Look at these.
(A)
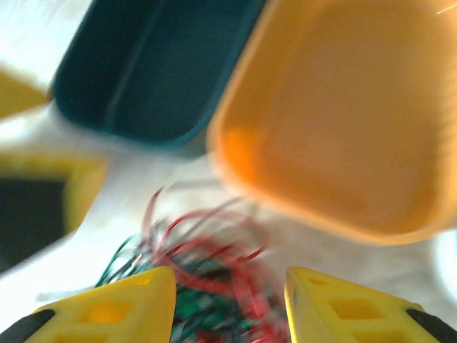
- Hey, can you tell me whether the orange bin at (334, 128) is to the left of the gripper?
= no
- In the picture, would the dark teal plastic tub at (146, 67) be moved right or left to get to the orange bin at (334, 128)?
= right
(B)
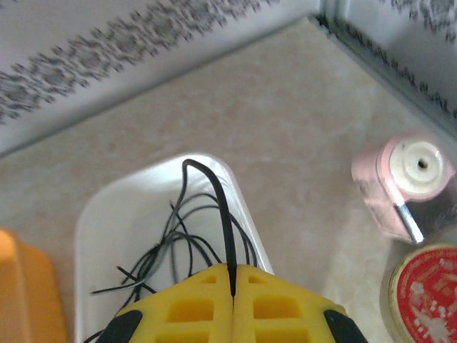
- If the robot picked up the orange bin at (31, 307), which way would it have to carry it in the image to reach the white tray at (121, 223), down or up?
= up
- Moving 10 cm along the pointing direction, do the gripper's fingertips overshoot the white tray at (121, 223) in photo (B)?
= no
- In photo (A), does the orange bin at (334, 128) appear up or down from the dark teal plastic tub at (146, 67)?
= down
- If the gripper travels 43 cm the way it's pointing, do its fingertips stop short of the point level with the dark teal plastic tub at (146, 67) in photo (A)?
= no
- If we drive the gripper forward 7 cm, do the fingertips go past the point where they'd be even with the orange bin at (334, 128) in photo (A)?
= no
